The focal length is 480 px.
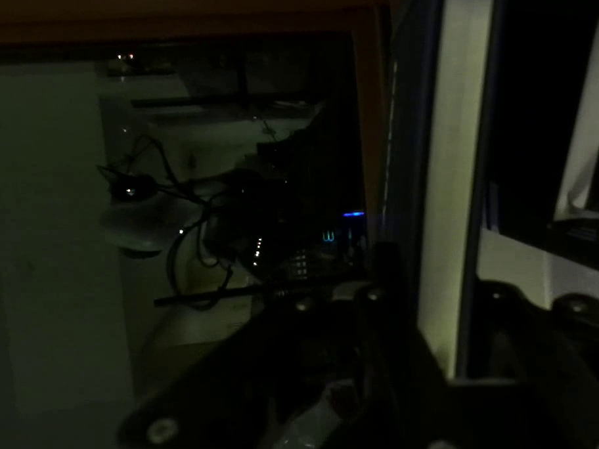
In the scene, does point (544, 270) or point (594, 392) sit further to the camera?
point (544, 270)

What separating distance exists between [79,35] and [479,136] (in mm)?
364

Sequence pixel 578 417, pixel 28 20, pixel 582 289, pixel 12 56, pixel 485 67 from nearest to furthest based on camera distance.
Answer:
1. pixel 578 417
2. pixel 485 67
3. pixel 582 289
4. pixel 28 20
5. pixel 12 56

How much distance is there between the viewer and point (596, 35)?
0.459ft

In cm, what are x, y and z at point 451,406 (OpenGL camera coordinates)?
(2.6, -3.1, -8.0)

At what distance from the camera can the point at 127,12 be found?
1.211 ft

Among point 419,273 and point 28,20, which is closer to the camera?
point 419,273

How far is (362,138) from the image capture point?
411mm

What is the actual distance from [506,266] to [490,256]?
0.65 inches

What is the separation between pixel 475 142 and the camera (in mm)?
125

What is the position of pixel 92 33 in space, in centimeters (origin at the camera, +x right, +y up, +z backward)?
(-16.1, 14.9, -38.7)

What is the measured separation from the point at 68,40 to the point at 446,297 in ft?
1.23

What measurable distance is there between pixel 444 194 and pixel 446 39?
4.0cm

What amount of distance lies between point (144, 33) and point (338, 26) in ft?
0.51

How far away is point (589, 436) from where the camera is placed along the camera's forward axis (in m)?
0.07

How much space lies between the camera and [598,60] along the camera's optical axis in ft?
0.47

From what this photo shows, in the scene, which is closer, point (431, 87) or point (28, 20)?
point (431, 87)

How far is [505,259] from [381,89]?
0.20 m

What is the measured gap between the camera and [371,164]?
41.2 centimetres

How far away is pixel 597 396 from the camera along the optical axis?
3.13 inches

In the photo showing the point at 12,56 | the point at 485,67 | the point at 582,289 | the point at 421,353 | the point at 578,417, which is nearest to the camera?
the point at 578,417

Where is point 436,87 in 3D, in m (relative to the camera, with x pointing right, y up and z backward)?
(0.036, 0.036, -0.124)

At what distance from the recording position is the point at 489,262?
0.892ft
